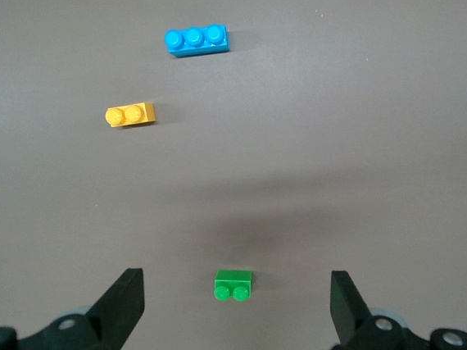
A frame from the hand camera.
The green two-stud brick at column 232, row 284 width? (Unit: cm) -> Probably around 6.1 centimetres.
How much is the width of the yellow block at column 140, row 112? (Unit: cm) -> Maybe 3.2 centimetres.
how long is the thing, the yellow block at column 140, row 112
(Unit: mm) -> I make the yellow block at column 140, row 112 about 73 millimetres.
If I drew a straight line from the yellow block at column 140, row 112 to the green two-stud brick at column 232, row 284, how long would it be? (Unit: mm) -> ~322 millimetres
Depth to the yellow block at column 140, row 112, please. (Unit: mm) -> I'd say 500 millimetres.
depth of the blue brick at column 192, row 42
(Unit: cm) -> Approximately 47.9 centimetres.
